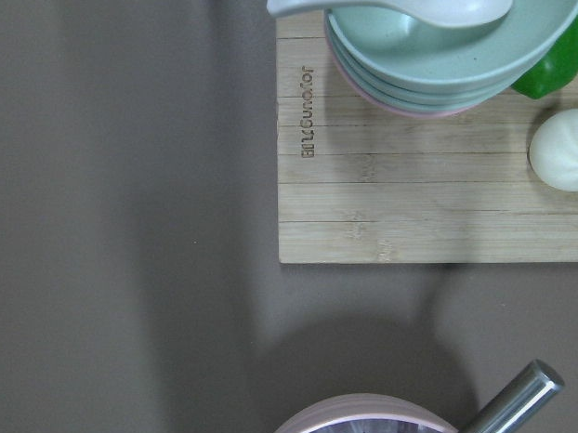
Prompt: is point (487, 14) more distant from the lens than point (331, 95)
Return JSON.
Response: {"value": false}

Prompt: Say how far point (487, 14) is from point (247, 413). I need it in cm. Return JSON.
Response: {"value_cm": 34.7}

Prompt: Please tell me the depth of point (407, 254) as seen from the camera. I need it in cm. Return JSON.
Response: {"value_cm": 34.2}

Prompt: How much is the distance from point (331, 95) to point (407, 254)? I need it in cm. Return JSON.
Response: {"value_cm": 13.9}

